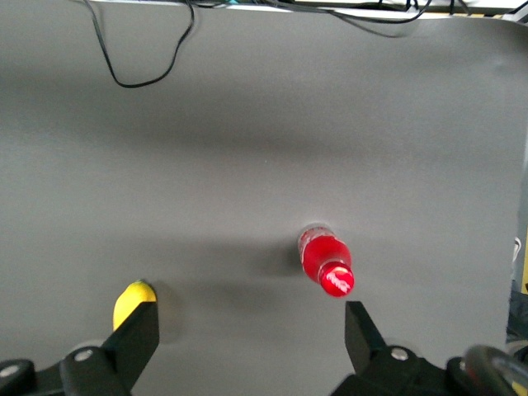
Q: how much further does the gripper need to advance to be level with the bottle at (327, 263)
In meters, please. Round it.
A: 0.11
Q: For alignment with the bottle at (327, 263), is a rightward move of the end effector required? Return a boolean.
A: true
